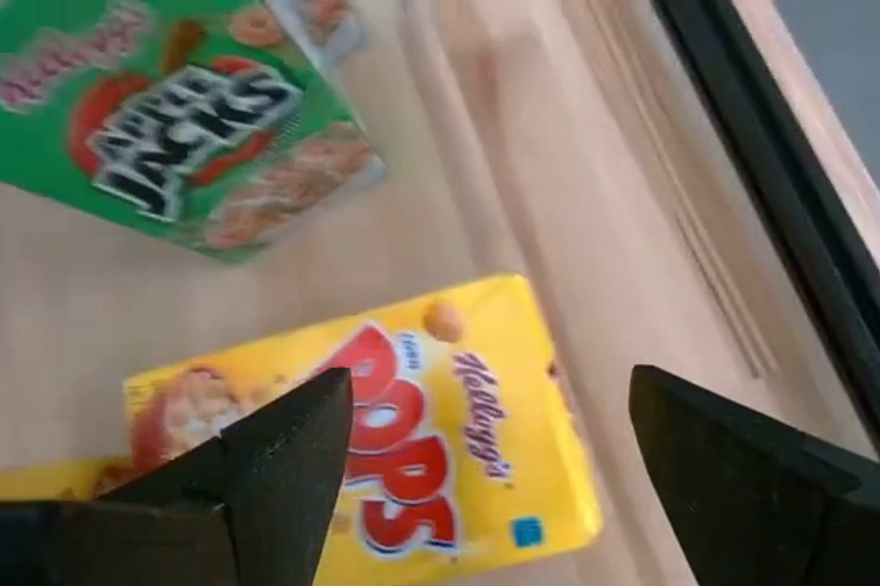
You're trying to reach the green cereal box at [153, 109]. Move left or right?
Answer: Left.
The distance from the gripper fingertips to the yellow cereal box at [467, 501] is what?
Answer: 4.2cm.
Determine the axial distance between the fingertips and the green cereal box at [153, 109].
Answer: 3.5cm.
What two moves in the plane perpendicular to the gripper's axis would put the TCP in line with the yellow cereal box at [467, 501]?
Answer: 0.6cm left, 4.0cm down.
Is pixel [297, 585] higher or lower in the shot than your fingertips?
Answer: Lower.
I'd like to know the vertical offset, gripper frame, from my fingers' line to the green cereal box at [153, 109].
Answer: 5.3cm up.
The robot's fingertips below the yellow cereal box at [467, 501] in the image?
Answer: No.
